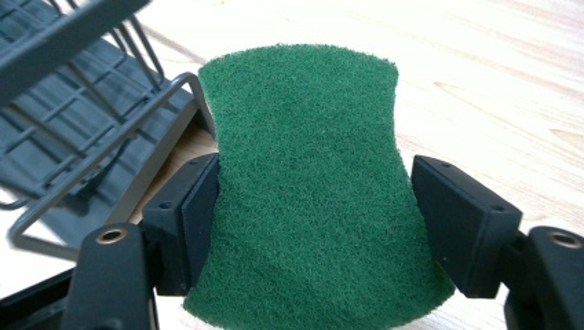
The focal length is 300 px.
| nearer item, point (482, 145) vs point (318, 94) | Point (318, 94) |
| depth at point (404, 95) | 200 mm |
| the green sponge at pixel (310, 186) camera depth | 85 mm |
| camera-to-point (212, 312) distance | 79 mm |
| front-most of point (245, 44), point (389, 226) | Point (389, 226) |
